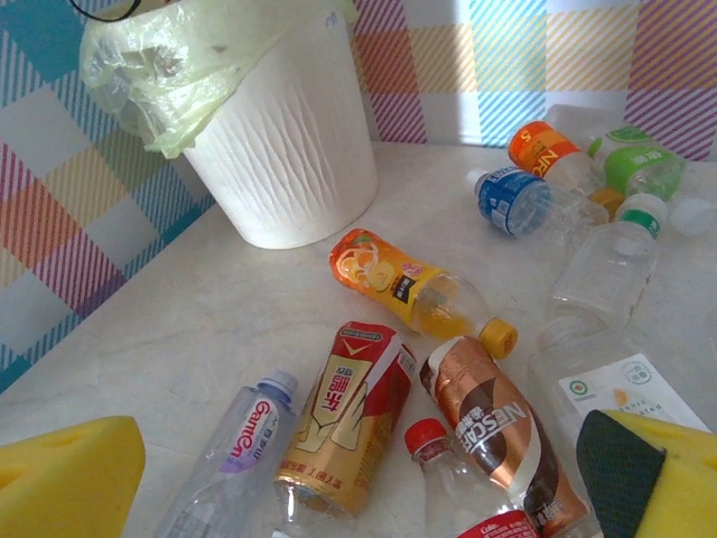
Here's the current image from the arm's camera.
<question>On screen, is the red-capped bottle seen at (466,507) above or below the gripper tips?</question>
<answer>below</answer>
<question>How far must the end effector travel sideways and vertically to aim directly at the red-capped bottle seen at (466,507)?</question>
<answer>2.7 inches right, 6.9 inches down</answer>
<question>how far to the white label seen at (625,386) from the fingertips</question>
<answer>10.5 inches</answer>
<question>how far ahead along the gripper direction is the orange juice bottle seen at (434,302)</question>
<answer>10.3 inches</answer>
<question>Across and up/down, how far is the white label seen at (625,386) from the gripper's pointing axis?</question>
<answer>7.0 inches right, 4.8 inches down</answer>
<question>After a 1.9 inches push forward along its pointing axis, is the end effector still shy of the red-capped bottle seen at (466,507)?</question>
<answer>yes</answer>
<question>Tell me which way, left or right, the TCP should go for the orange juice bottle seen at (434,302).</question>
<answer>right</answer>
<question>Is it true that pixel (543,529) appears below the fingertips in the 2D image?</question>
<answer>yes</answer>
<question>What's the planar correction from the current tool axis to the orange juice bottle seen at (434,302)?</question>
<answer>2.6 inches right, 4.7 inches down</answer>
